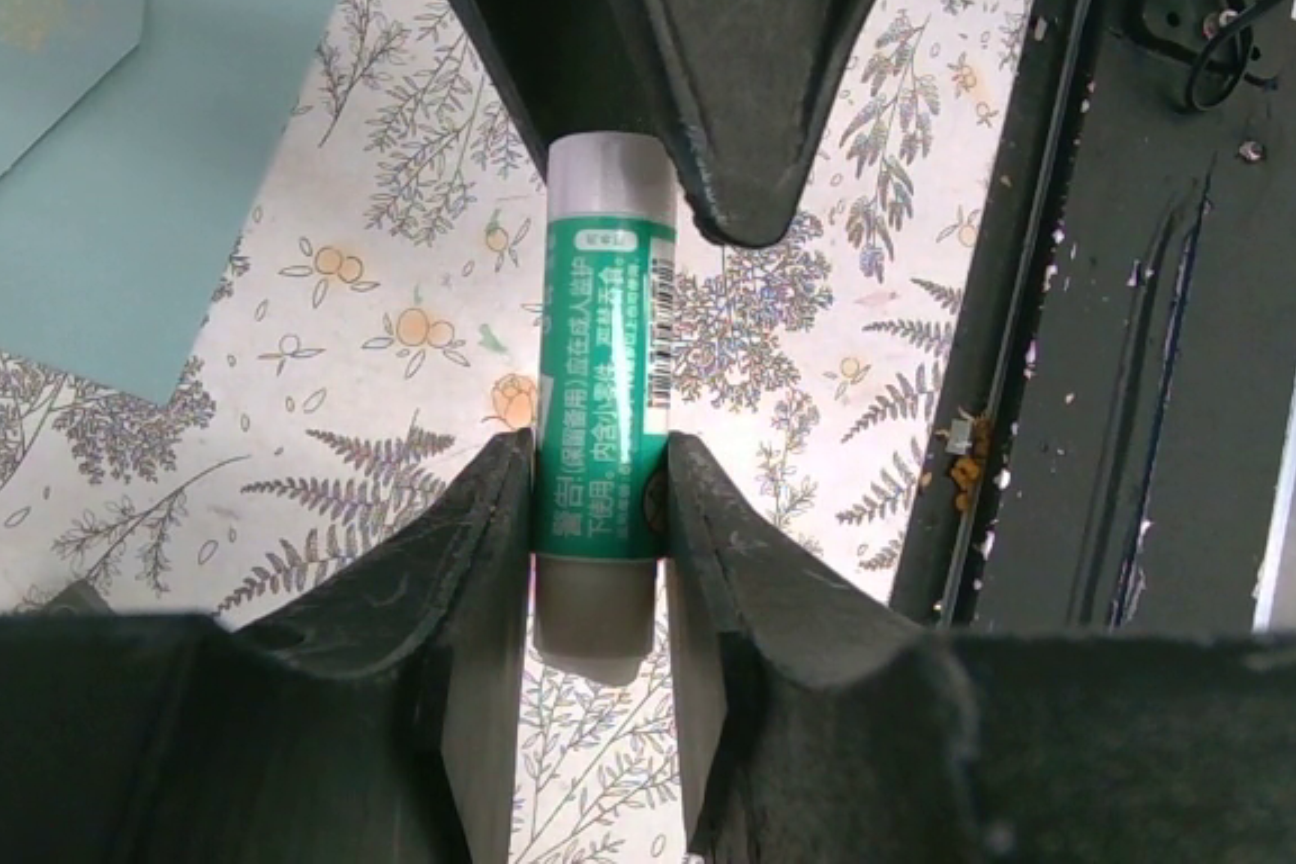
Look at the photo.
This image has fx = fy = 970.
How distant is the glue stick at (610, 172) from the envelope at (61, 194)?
Roughly 258 mm in a straight line.
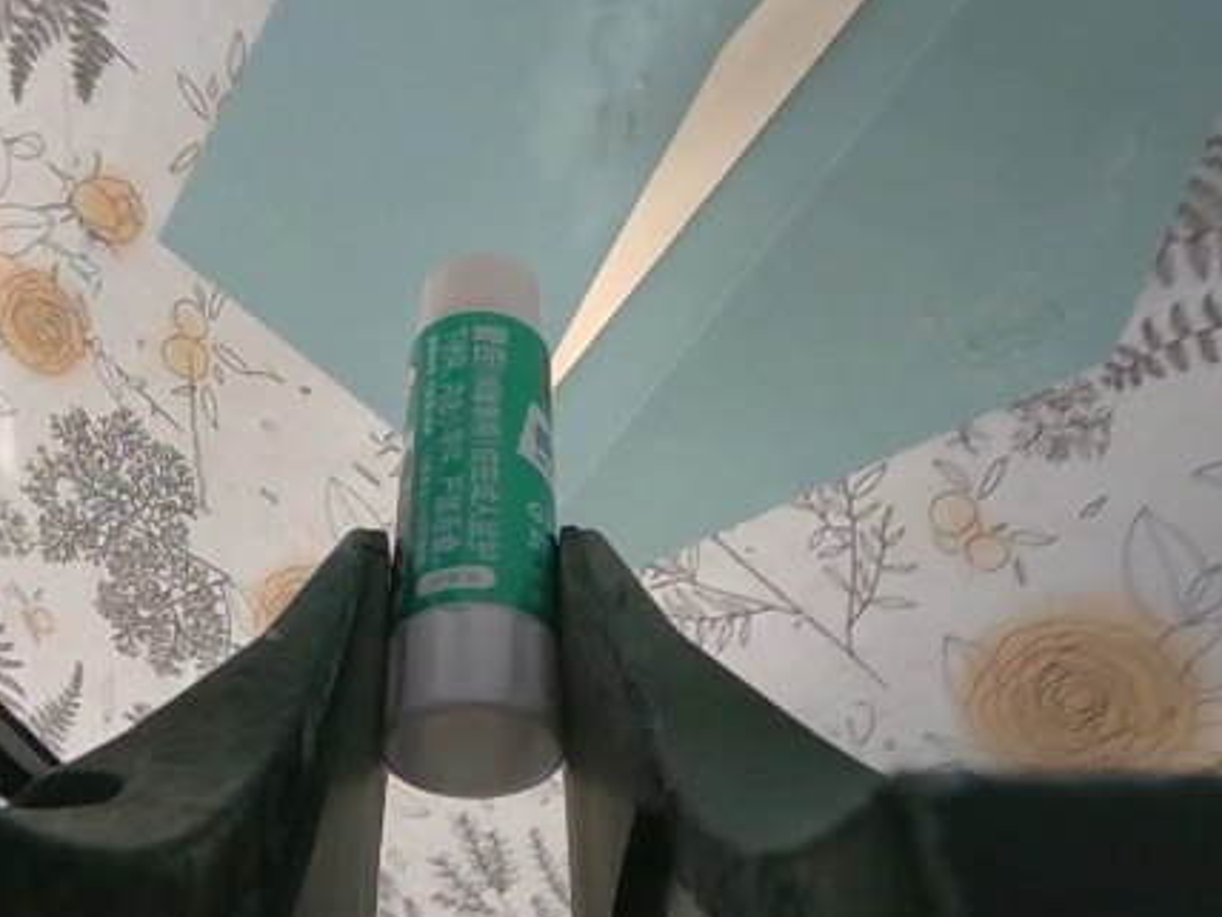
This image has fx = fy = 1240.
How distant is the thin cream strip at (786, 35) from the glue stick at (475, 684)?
Roughly 149 mm in a straight line.
